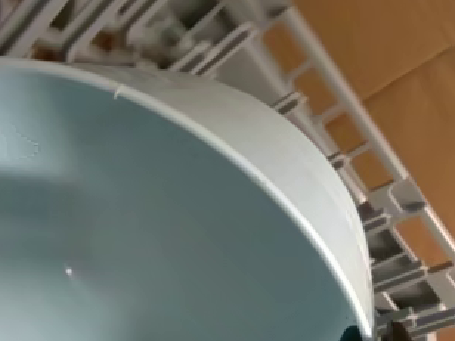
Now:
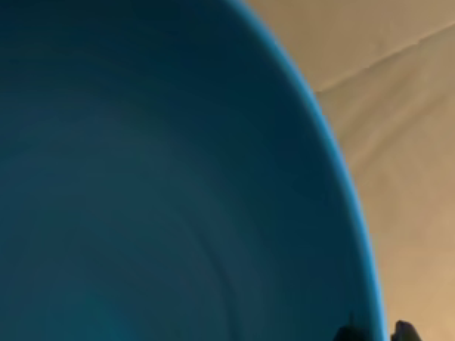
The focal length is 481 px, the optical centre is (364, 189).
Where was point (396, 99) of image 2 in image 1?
out of view
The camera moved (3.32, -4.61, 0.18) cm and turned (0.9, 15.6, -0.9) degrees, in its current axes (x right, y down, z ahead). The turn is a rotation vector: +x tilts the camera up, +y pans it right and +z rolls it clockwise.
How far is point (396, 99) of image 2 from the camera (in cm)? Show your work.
Match in image 1: out of view, so can't triangulate
Estimated depth ≈ 42.4 cm
